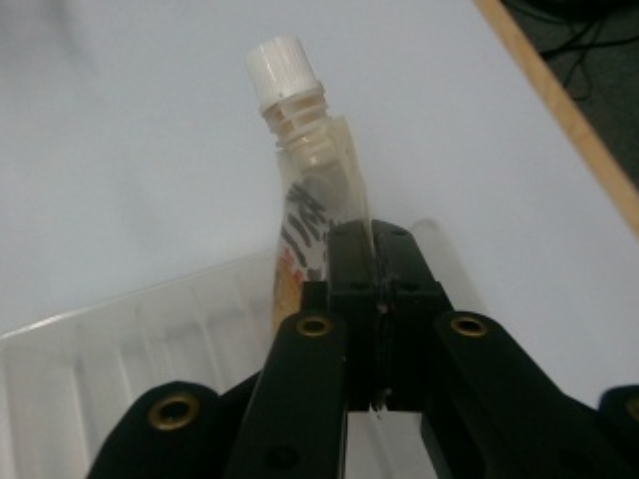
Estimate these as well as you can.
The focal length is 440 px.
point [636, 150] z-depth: 122.2 centimeters.
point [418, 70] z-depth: 36.4 centimeters.
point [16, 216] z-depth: 27.4 centimeters.
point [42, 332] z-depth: 24.9 centimeters.
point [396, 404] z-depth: 8.3 centimeters.
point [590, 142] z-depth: 37.6 centimeters.
